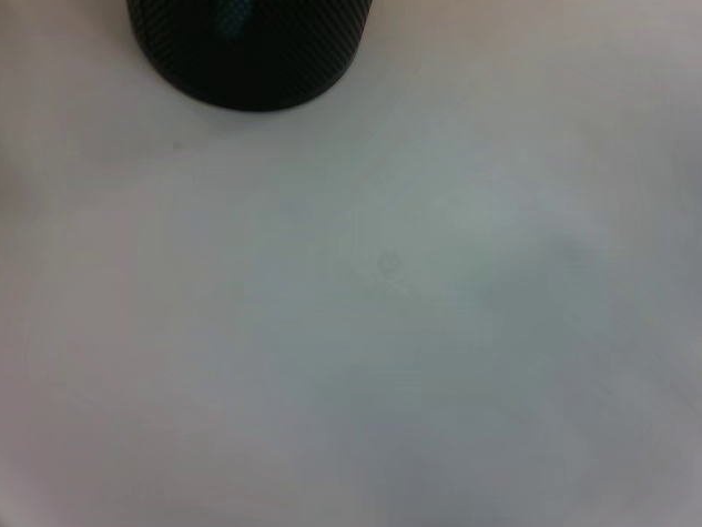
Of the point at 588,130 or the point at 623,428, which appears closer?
the point at 623,428

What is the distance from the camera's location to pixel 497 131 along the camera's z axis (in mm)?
236

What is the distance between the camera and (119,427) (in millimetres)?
186

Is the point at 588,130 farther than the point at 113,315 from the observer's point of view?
Yes

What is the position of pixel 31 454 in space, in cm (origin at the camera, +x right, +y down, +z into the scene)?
(-8.5, 5.1, 18.0)

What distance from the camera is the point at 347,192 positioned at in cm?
21.9

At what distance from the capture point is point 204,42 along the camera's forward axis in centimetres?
19.3

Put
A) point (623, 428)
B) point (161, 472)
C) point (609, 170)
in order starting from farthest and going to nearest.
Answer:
point (609, 170) > point (623, 428) > point (161, 472)

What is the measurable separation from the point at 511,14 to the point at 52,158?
0.168 m

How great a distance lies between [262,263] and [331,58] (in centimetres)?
6.7

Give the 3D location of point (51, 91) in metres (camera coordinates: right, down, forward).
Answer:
(-0.093, -0.054, 0.212)

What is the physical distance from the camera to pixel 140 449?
0.185m

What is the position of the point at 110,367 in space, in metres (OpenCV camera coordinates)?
(-0.068, 0.029, 0.190)

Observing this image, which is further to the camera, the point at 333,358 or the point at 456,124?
the point at 456,124

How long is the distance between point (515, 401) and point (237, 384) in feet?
0.276

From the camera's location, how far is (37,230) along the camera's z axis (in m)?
0.198

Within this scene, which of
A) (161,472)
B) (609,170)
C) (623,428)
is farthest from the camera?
(609,170)

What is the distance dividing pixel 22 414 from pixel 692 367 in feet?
0.664

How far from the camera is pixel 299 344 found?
0.201 m

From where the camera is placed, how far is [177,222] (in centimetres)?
20.6

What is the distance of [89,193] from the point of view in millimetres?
204

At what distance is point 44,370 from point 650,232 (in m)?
0.197

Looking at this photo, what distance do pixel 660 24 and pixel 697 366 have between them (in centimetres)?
13.2
